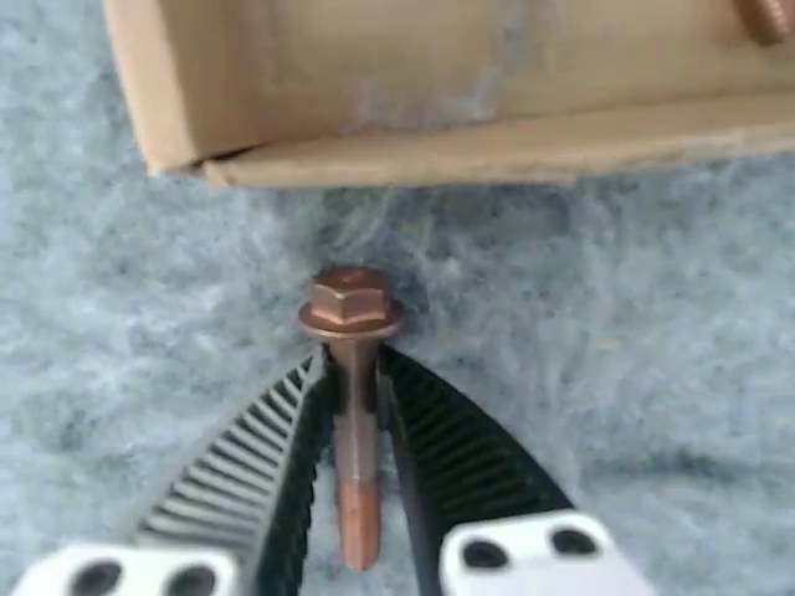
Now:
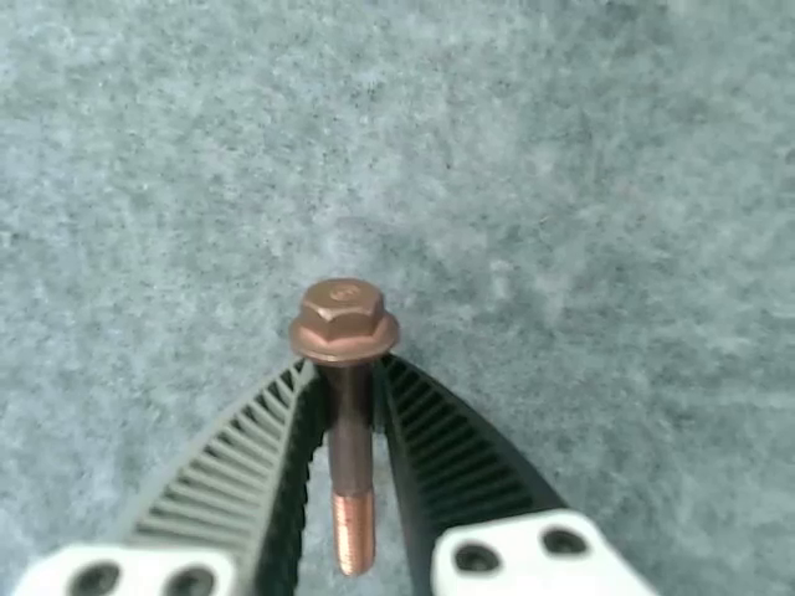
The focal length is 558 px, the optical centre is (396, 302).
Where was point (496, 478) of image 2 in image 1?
on the gripper
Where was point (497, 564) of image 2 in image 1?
on the gripper
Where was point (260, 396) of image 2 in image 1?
on the gripper
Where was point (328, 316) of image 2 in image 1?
moved
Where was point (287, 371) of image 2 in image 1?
on the gripper
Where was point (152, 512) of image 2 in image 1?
on the gripper
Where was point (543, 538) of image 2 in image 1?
on the gripper
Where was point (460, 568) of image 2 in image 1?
on the gripper
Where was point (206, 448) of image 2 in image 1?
on the gripper
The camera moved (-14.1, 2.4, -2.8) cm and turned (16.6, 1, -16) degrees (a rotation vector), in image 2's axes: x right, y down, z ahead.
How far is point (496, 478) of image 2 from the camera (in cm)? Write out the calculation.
In image 1: it moves with the camera, so can't triangulate
Depth by eye ≈ 8.9 cm
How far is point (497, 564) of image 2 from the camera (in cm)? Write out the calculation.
In image 1: it moves with the camera, so can't triangulate
Depth by eye ≈ 7.2 cm
